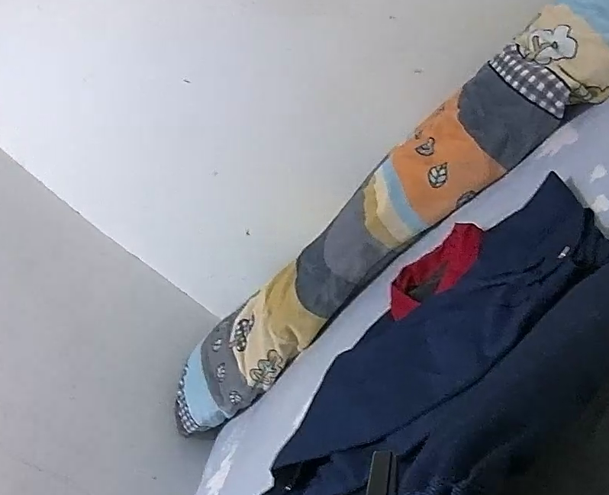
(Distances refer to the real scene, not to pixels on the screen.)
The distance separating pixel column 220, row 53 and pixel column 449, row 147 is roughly 0.8 m.
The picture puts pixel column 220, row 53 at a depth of 1.2 m.
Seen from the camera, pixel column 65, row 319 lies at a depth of 1.3 m.
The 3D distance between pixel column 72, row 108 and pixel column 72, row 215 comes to 0.4 m.
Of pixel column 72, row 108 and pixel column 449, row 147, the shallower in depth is pixel column 449, row 147.
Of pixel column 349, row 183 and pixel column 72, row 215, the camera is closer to pixel column 349, row 183.
